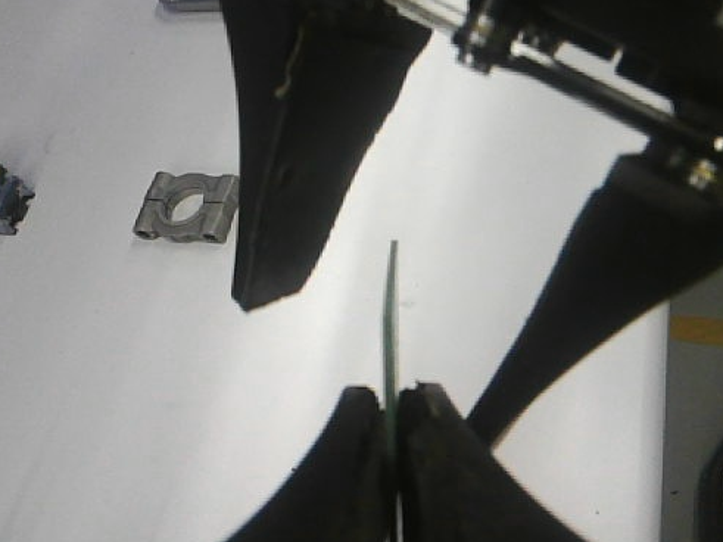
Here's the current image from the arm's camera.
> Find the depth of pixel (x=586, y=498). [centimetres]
27.9 cm from the camera.
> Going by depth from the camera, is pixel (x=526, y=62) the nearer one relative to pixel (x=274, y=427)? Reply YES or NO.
YES
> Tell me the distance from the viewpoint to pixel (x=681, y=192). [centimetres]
The depth is 10.8 cm.
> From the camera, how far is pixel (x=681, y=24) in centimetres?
Estimated at 10.5 cm.
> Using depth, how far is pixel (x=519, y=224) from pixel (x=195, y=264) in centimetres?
Somewhere around 16.9 cm.
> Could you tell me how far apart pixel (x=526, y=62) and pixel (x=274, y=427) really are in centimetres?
My estimate is 23.5 cm.
